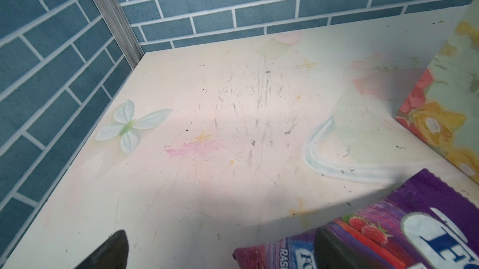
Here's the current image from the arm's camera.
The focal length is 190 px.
The purple candy packet sits 142 millimetres from the gripper's fingertips.
